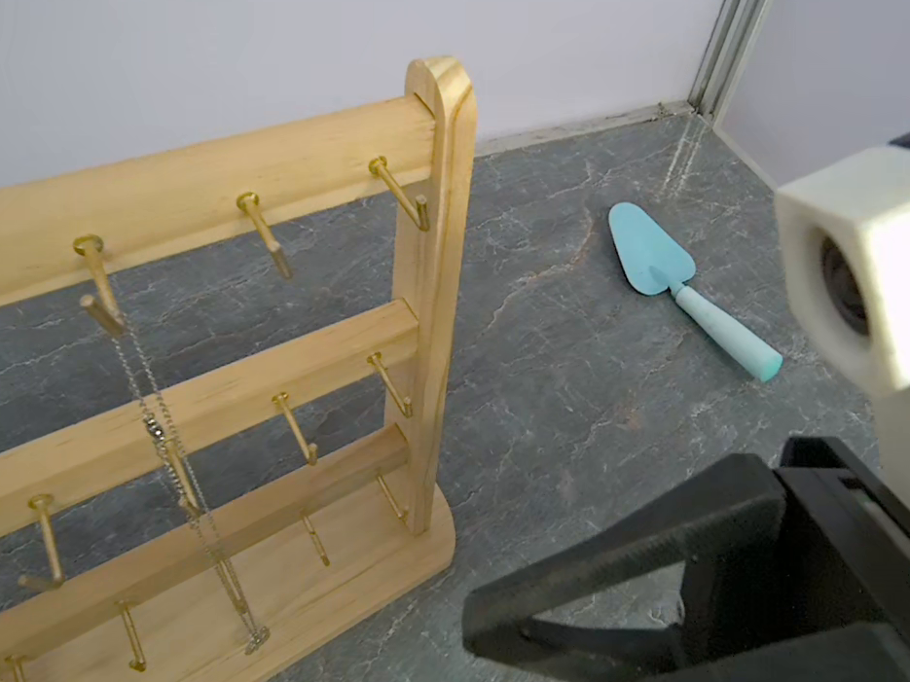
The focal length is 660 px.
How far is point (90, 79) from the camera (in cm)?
46.4
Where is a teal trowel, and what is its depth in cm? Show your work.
Location: (655, 260)
Endpoints: (609, 221), (772, 376)
Span in the image = √((772 - 609)² + (376 - 221)²) = 225 px
True span ≈ 19.1 cm
Depth = focal length × true span / span in the image = 660 × 19.1 / 225 = 56.0 cm
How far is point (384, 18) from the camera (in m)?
0.546
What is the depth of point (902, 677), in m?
0.108
